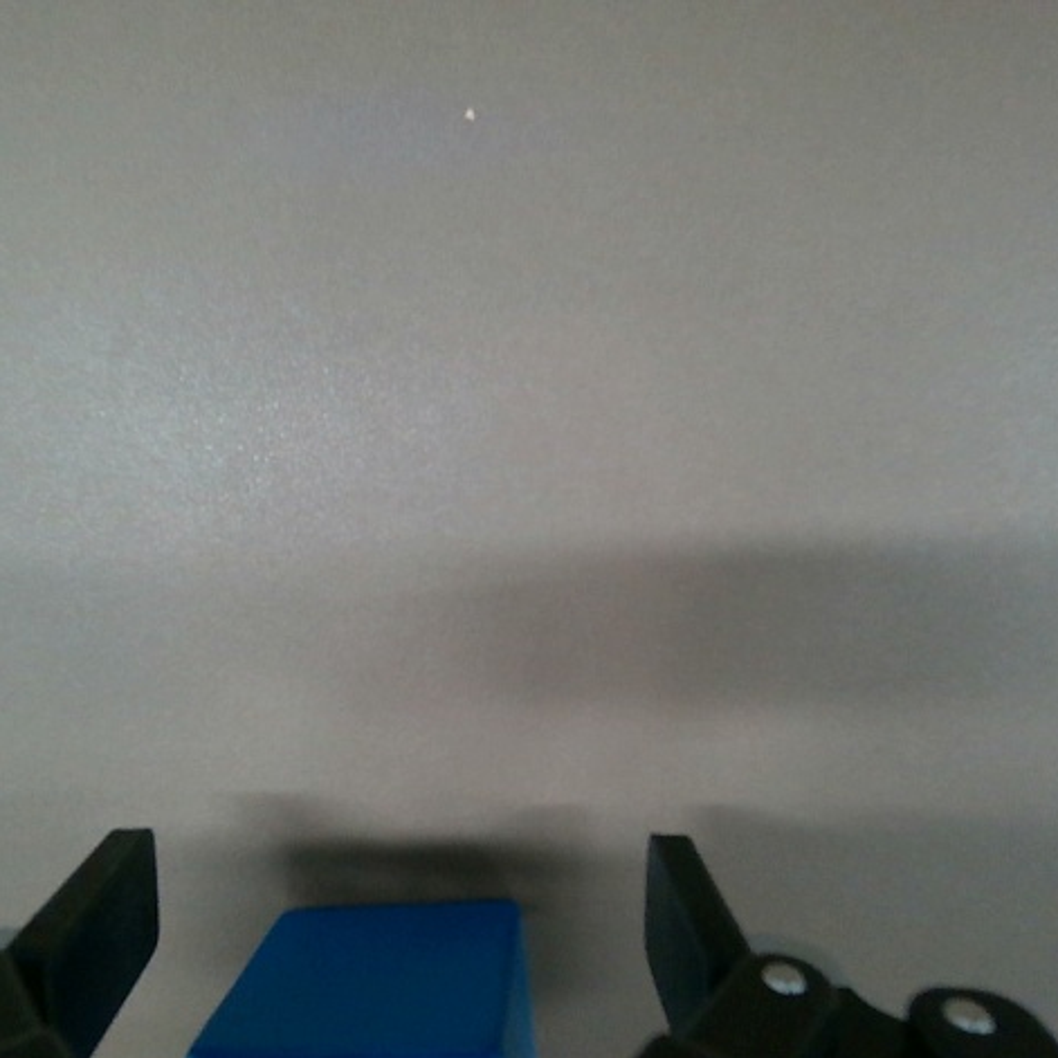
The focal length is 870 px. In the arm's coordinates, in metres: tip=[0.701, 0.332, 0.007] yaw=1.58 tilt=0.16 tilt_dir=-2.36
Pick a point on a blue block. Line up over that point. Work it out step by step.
Blue block: pixel (351, 989)
Going straight down, the gripper lands at: (418, 843)
Offset right in the picture ~ -0.006 m
Offset up in the picture ~ -0.014 m
Picture right, in the arm's axes = (cos(yaw), sin(yaw)) = (cos(1.58), sin(1.58)) = (-0.009, 1.000)
Picture up, in the arm's axes = (-sin(yaw), cos(yaw)) = (-1.000, -0.009)
Move = offset right * picture right + offset up * picture up = -0.006 * (-0.009, 1.000) + (-0.014) * (-1.000, -0.009) = (0.014, -0.006) m
New position = tip + move = (0.701, 0.332) + (0.014, -0.006) = (0.715, 0.326) m
Distance to move = sqrt(0.014**2 + (-0.006)**2) = 0.015 m
Lined up already (within 0.02 m)? 0.015 < 0.02, so yes
